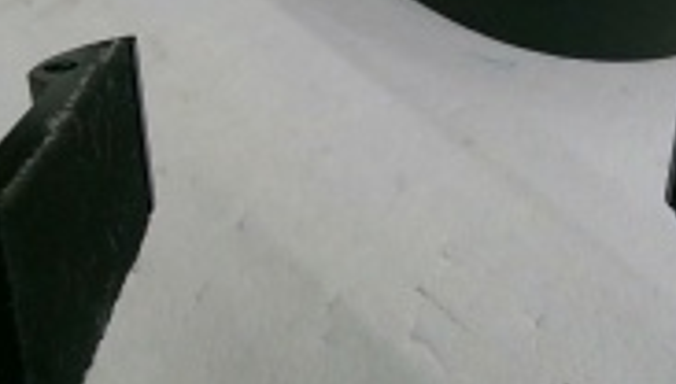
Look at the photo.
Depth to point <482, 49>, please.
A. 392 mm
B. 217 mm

B. 217 mm

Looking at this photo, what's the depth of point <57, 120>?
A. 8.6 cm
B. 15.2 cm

A. 8.6 cm

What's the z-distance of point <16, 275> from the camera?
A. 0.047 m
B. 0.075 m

B. 0.075 m

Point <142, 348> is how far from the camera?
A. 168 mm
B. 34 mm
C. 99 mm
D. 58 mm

A. 168 mm

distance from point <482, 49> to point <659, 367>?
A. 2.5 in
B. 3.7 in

B. 3.7 in

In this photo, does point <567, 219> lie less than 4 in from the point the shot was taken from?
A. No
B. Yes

A. No

